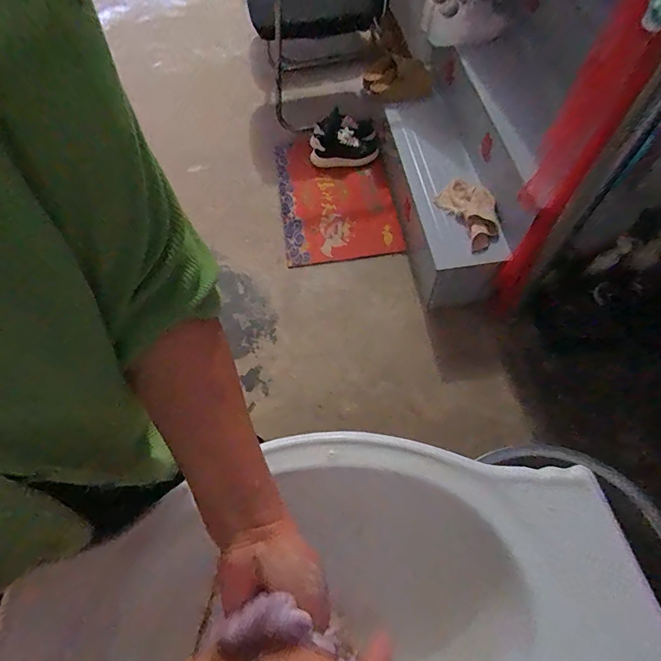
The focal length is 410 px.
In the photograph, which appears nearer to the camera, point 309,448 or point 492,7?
point 309,448

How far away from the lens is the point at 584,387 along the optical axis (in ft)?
3.610

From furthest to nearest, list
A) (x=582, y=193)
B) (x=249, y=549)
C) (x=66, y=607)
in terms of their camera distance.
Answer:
(x=582, y=193), (x=66, y=607), (x=249, y=549)

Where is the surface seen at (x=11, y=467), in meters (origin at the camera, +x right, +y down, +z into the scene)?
(-0.190, 0.082, 0.246)

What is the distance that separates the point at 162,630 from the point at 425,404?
3.172 ft

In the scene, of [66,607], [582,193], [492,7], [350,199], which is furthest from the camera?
[350,199]

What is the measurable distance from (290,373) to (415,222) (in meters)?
0.644

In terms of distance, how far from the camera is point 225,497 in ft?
1.077

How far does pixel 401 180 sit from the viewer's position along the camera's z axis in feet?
4.675

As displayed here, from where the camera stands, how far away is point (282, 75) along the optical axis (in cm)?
175.1

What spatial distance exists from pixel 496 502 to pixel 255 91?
1961mm

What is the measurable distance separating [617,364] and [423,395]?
1.645 feet

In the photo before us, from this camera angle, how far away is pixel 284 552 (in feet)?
1.041

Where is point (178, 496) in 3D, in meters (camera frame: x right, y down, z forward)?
(-0.158, 0.173, 0.428)

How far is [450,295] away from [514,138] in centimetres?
46.6

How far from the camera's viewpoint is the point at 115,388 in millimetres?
313

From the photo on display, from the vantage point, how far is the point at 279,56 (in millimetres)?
1767

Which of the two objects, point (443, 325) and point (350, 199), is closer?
point (443, 325)

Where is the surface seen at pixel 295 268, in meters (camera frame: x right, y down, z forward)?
(-0.127, -0.223, 1.480)

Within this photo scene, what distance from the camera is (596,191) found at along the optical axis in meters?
0.955

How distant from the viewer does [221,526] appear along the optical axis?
1.074 feet

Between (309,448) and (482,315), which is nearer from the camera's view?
(309,448)

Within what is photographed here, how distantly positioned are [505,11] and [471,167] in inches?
15.61
